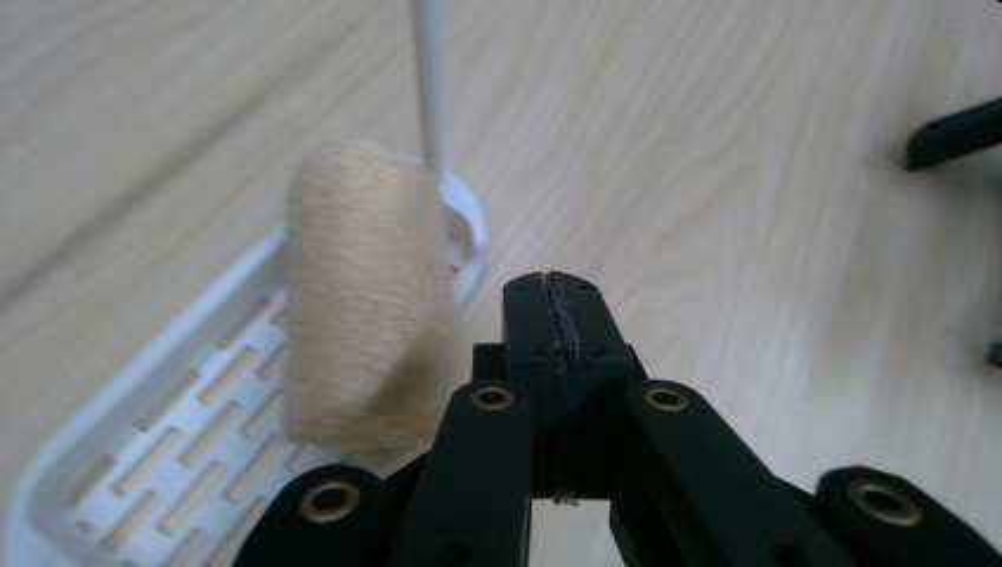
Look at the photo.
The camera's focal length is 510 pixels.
Prompt: is the cream fuzzy roll more than 70 mm across
Response: No.

Prompt: In the picture, is the small white slotted tray at (152, 435) further left or further right than the cream fuzzy roll?
Response: left

Prompt: With the small white slotted tray at (152, 435) as the fixed target, is the cream fuzzy roll moved down or up in the image?
Response: down

